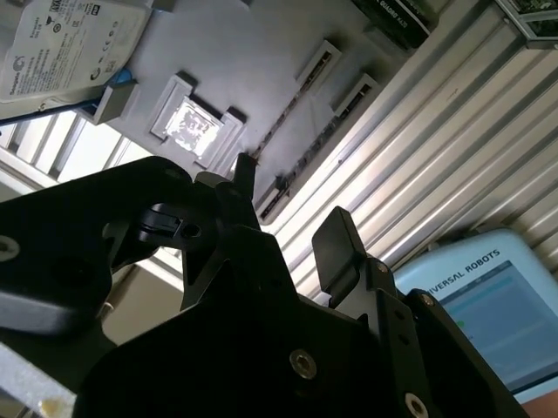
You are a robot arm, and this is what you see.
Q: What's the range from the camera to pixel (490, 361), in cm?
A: 35.6 centimetres
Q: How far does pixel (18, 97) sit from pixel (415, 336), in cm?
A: 21.2 centimetres
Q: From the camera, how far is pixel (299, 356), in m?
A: 0.064 metres
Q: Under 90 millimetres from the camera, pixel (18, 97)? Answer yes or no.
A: no
